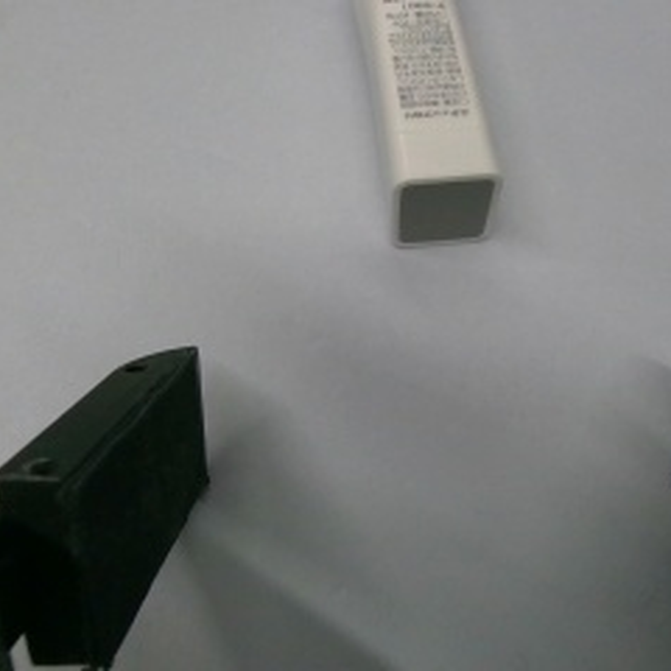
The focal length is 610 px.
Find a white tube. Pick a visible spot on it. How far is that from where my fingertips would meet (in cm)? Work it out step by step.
Where the fingertips would meet: pixel (430, 370), depth: about 11.2 cm
White tube: pixel (426, 107), depth: about 11.2 cm
Forward = object depth - fingertip depth = 11.2 - 11.2 = 0.0 cm
Right of the fingertips: about -0.1 cm
Down from the fingertips: about -4.8 cm
Straight-line distance = sqrt(forward^2 + right^2 + down^2) = sqrt(0.0^2 + (-0.1)^2 + (-4.8)^2) = 4.8 cm
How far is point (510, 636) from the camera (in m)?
0.089
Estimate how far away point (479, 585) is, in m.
0.093
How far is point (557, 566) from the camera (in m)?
0.094
